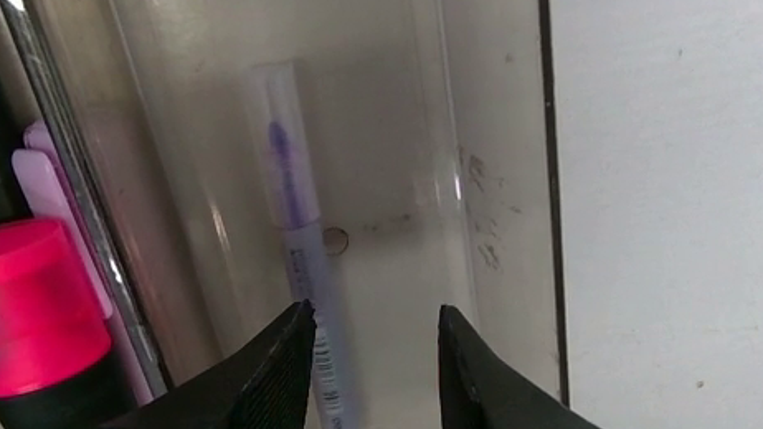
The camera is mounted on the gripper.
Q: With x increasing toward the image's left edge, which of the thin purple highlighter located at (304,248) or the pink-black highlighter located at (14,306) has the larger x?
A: the pink-black highlighter
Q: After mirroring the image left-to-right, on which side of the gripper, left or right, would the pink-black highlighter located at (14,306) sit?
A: right
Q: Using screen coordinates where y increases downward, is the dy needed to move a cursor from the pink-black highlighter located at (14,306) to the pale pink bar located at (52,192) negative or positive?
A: negative
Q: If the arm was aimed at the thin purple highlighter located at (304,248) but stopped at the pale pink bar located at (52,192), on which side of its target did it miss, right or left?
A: left
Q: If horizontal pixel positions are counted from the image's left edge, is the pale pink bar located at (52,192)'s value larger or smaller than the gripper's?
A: smaller
